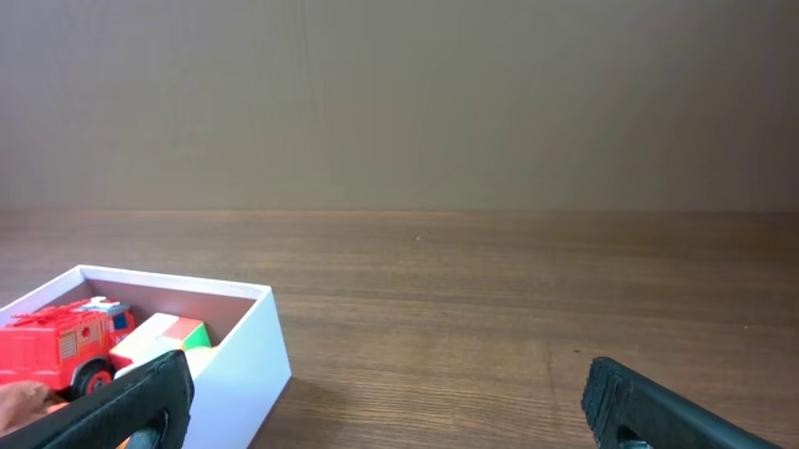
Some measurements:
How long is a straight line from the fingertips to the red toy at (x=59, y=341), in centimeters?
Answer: The gap is 29.2 centimeters.
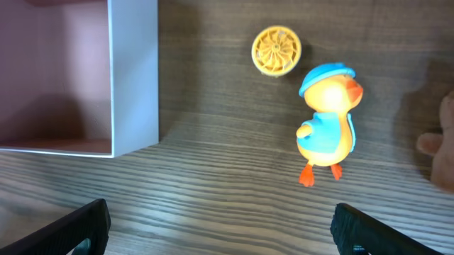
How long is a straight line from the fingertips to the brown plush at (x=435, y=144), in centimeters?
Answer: The gap is 25.5 centimeters.
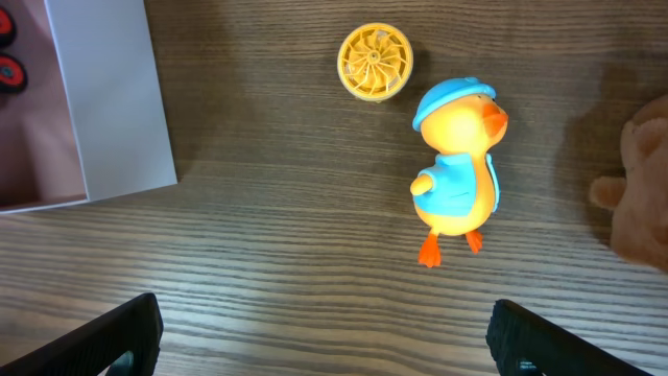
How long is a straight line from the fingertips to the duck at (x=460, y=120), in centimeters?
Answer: The gap is 15.5 centimeters.
